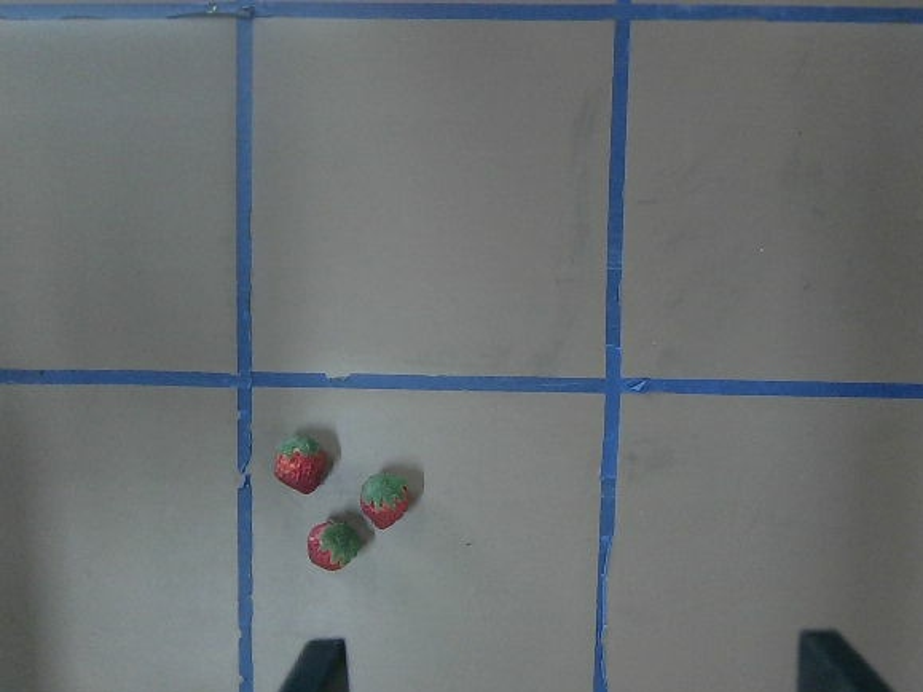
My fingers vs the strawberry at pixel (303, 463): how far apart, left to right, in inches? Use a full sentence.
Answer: In the left-right direction, the strawberry at pixel (303, 463) is displaced from the claw by 5.8 inches left.
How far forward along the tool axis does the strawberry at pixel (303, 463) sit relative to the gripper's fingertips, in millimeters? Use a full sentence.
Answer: The fingertips would come level with the strawberry at pixel (303, 463) after a forward move of 306 millimeters.
